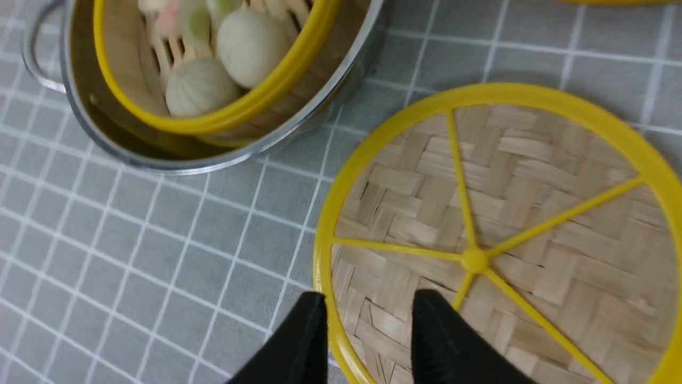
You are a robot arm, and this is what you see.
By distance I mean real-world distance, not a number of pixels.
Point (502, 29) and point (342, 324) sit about 22.5 centimetres from each other.
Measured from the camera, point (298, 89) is 30.8 centimetres away.
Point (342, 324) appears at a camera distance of 31.0 centimetres.
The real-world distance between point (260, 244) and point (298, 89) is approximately 13.0 centimetres.
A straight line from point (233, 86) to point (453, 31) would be 16.0 centimetres long.
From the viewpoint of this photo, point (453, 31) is 34.4 centimetres away.
